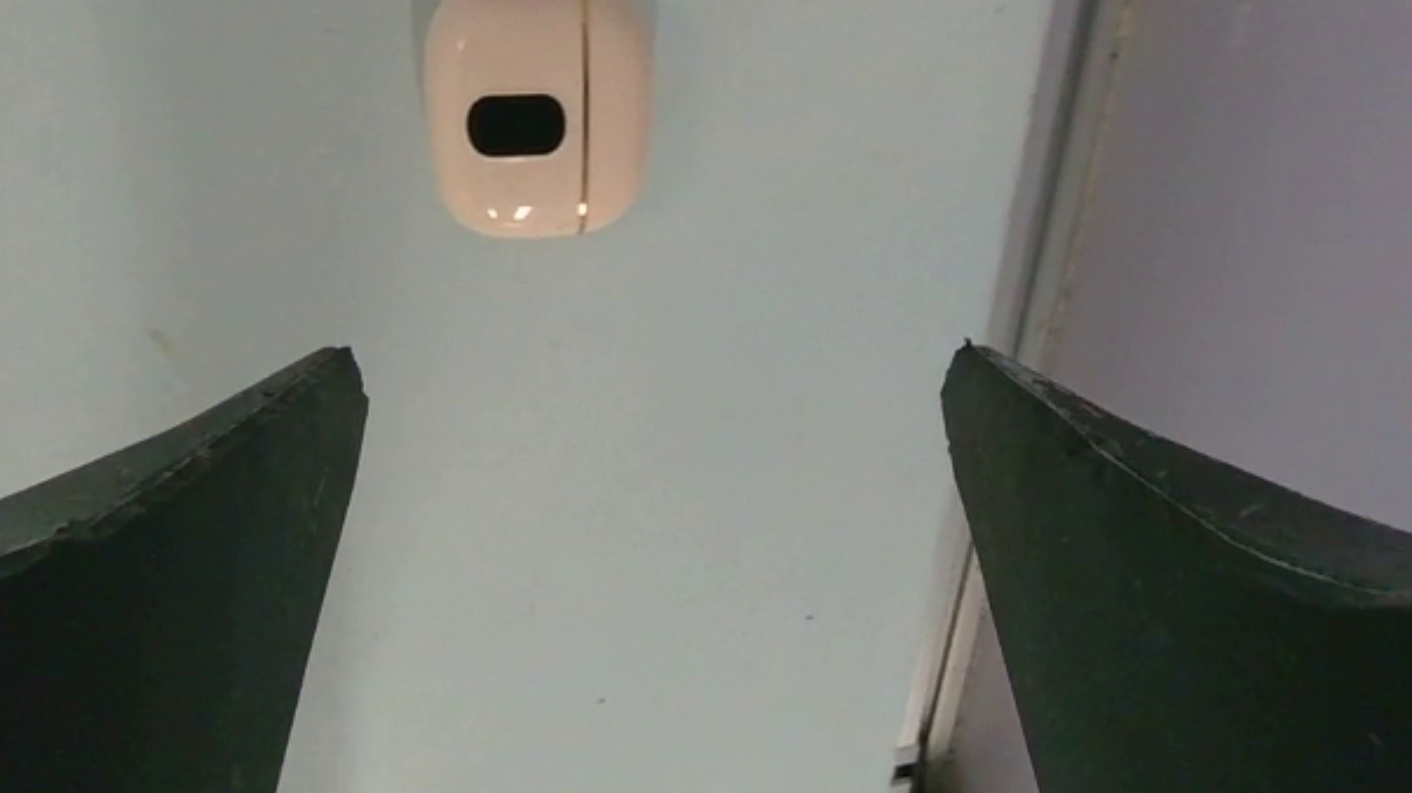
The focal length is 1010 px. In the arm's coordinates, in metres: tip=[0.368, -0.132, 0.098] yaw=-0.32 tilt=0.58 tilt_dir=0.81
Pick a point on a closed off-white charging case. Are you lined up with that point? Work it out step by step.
Closed off-white charging case: at (538, 104)
Where the gripper would land: (570, 225)
Gap right in the image ≈ -0.005 m
Gap up in the image ≈ 0.026 m
Image right, in the arm's axes = (cos(yaw), sin(yaw)) = (cos(-0.32), sin(-0.32)) = (0.949, -0.315)
Image up, in the arm's axes = (-sin(yaw), cos(yaw)) = (0.315, 0.949)
Move = gap right · image right + gap up · image up = -0.005 · (0.949, -0.315) + 0.026 · (0.315, 0.949) = (0.003, 0.026) m
Goal = tip + move = (0.368, -0.132) + (0.003, 0.026) = (0.371, -0.106) m
Length of the move = √(0.003² + 0.026²) = 0.026 m
Lined up (within 0.02 m)? 0.026 ≥ 0.02, so no
